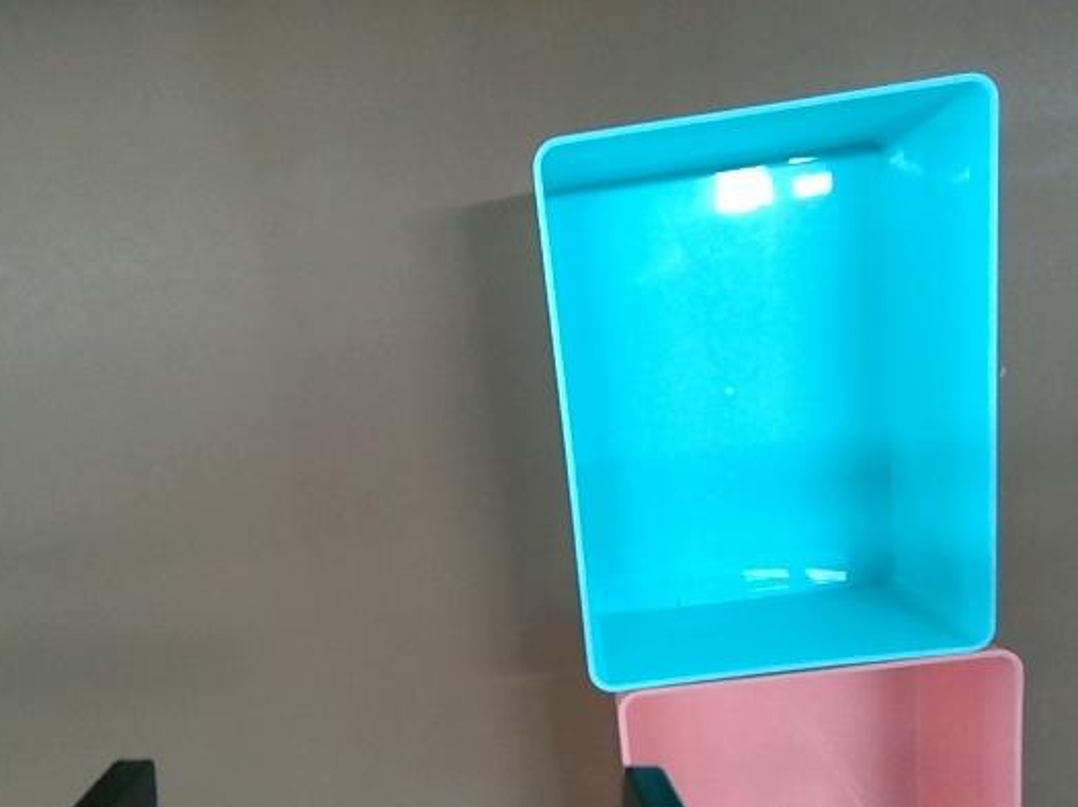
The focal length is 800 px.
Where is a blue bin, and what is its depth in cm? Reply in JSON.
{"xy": [769, 275], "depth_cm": 52.0}
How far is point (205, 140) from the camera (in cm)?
51.8
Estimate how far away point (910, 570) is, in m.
0.537
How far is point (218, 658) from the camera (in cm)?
59.4
